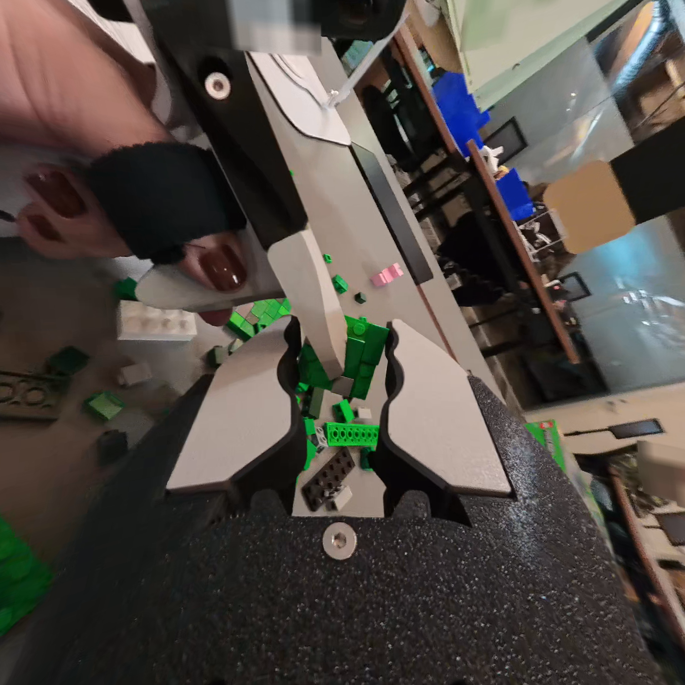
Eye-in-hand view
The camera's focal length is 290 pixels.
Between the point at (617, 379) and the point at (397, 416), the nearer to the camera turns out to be the point at (397, 416).
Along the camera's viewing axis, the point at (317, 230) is 11.6 inches out.
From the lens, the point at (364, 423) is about 9.6 inches away.
